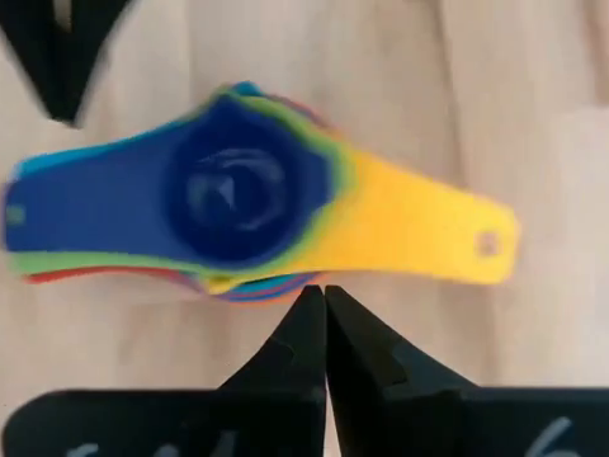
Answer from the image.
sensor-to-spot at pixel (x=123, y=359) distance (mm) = 204
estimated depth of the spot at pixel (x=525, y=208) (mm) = 213
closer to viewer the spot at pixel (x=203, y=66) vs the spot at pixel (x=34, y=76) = spot at pixel (x=34, y=76)
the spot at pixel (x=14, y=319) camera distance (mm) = 208
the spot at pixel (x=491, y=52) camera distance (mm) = 226
